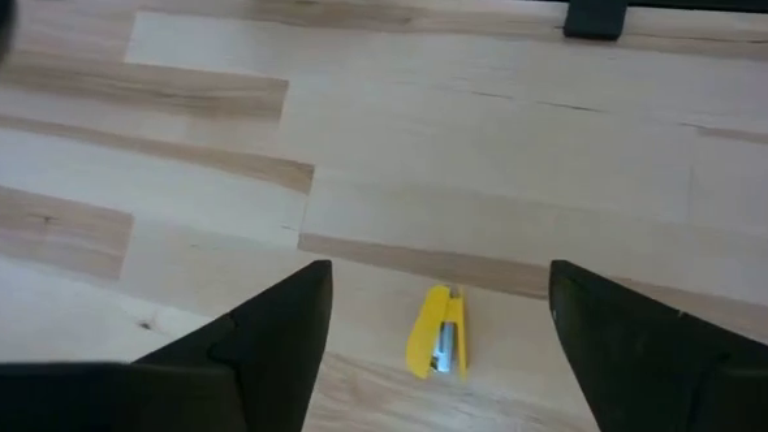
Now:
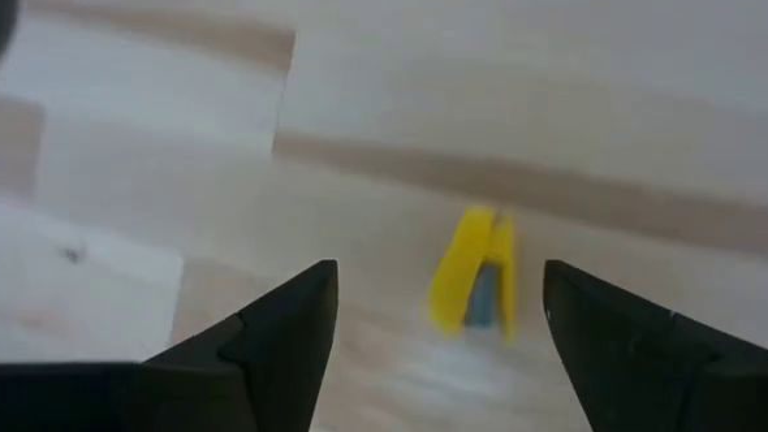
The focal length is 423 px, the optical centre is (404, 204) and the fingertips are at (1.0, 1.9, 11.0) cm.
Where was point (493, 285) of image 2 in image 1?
[451, 340]
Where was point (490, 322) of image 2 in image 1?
[449, 368]
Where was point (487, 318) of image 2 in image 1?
[447, 365]
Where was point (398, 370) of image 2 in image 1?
[386, 407]
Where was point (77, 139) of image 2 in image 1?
[155, 239]
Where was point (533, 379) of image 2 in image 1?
[485, 412]
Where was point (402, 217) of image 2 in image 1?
[388, 292]
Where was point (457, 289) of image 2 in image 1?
[426, 343]
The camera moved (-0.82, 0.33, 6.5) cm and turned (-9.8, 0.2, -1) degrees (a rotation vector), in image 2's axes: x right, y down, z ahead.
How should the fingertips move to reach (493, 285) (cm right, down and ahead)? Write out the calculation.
Match in image 1: (451, 340)
Lens distortion: small
Corrected for the turn = (451, 340) rotated by (9.8, -0.2, 1) degrees = (446, 264)
Shift in x = 446 - 493 = -47 px
Pixels from centre = 446 - 404 = 42 px
Depth = (focal length × move right - pixels from centre × move ahead) / shift = (423 × (-0.82) - 42 × 6.5) / (-47) = (-346.86 - 273) / (-47) = -619.86 / (-47) = 13.2 cm
Right of the camera = (x - centre x) × depth / focal length = (493 - 404) × 13.2 / 423 = 2.8 cm
Down from the camera = (y - centre y) × depth / focal length = (285 - 204) × 13.2 / 423 = 2.5 cm
Offset = (right, down, depth) - fingertips = (2.8, 2.5, 13.2) - (1.0, 1.9, 11.0) = (1.8, 0.6, 2.2) cm
Between the fingers? no
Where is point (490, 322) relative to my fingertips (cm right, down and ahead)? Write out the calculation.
Match in image 1: (449, 368)
Lens distortion: small
Corrected for the turn = (449, 368) rotated by (9.8, -0.2, 1) degrees = (443, 290)
Shift in x = 443 - 490 = -47 px
Pixels from centre = 443 - 404 = 39 px
Depth = (focal length × move right - pixels from centre × move ahead) / shift = (423 × (-0.82) - 39 × 6.5) / (-47) = (-346.86 - 253.5) / (-47) = -600.36 / (-47) = 12.8 cm
Right of the camera = (x - centre x) × depth / focal length = (490 - 404) × 12.8 / 423 = 2.6 cm
Down from the camera = (y - centre y) × depth / focal length = (322 - 204) × 12.8 / 423 = 3.6 cm
Offset = (right, down, depth) - fingertips = (2.6, 3.6, 12.8) - (1.0, 1.9, 11.0) = (1.6, 1.7, 1.8) cm
Between the fingers? no
